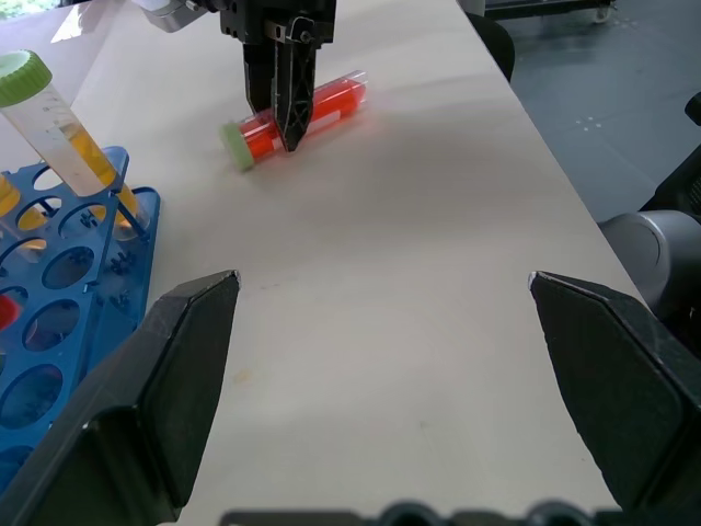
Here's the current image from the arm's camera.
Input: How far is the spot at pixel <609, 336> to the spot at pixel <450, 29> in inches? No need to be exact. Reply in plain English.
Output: My estimate is 17in.
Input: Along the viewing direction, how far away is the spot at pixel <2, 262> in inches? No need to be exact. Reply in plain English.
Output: Close to 9in.
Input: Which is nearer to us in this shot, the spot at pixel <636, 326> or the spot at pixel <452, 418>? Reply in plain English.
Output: The spot at pixel <636, 326>.
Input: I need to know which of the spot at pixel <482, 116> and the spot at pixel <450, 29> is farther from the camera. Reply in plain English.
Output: Looks like the spot at pixel <450, 29>.
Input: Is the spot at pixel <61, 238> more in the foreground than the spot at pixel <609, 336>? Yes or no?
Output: No
